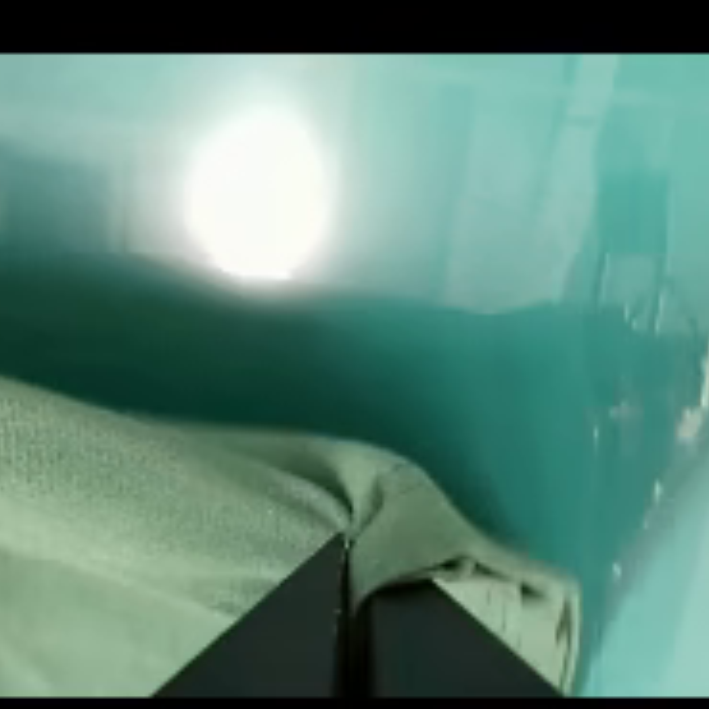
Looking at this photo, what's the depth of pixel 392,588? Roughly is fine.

135 mm.

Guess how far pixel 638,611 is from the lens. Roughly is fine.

300 mm.

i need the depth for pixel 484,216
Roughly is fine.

279 mm.

